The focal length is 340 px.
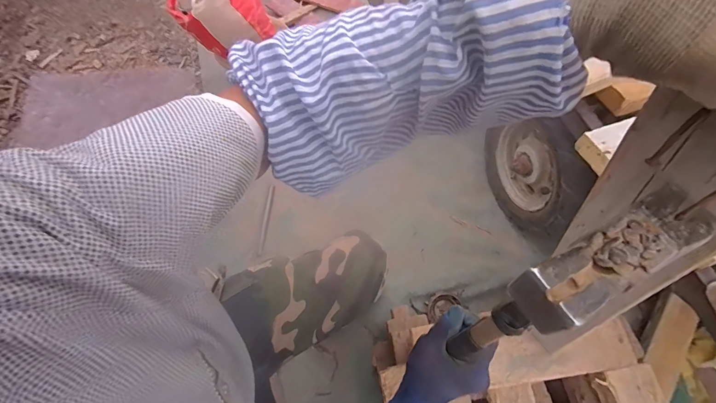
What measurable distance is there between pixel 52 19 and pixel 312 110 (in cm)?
212.4

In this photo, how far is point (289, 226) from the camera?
1137 millimetres

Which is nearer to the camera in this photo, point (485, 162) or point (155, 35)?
point (485, 162)

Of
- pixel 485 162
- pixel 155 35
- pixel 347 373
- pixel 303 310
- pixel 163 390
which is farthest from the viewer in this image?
pixel 155 35

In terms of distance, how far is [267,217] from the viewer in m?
1.126

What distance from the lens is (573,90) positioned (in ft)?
0.623

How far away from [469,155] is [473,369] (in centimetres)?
80.3

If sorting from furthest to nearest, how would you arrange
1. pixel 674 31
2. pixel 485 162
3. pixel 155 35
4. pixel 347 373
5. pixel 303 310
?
pixel 155 35, pixel 485 162, pixel 347 373, pixel 303 310, pixel 674 31

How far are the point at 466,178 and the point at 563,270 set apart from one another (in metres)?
0.949

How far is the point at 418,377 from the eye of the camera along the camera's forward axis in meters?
0.390

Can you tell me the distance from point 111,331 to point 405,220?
3.175 ft

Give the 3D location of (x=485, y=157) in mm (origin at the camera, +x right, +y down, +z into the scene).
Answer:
(400, -138, 1058)

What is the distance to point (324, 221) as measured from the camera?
3.752 ft

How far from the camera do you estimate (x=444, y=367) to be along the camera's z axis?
0.379m

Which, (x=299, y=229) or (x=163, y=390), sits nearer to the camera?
(x=163, y=390)

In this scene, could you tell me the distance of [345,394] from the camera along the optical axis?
918mm

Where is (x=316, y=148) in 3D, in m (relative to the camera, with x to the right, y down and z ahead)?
(-0.032, -0.042, 0.265)

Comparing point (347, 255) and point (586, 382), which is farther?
point (586, 382)

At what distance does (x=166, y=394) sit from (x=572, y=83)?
0.998 ft

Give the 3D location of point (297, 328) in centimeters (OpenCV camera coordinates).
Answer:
(-9.7, 20.2, 53.9)

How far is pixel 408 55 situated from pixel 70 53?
6.329 ft

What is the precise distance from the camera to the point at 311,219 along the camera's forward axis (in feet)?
3.752

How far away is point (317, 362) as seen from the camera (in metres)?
0.933
